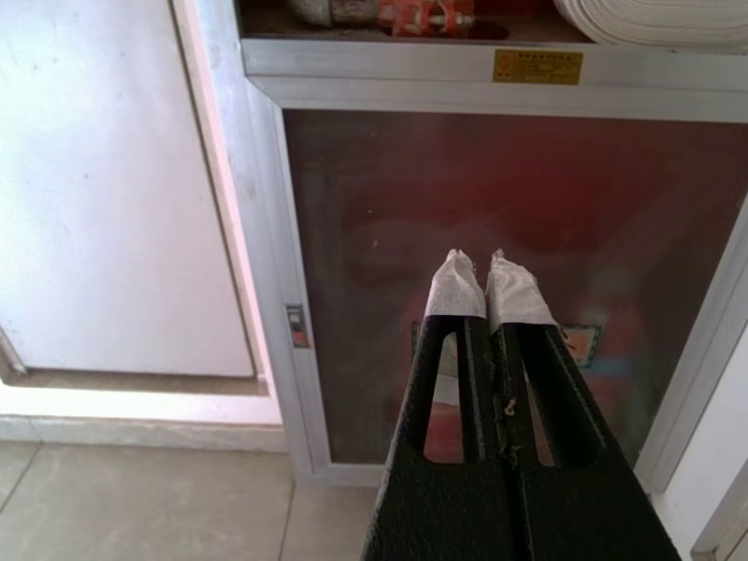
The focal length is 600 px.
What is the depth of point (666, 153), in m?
0.68
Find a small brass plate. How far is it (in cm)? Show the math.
Pixel: (537, 65)
Edge pixels: (494, 65), (581, 68)
Size in pixels = √((581 − 494)² + (68 − 65)²) = 87 px
Real size ≈ 9.0 cm
Depth = focal length × real size / size in pixels = 600 × 9.0 / 87 = 62.1 cm
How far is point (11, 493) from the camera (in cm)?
127.2
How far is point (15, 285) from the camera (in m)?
1.14
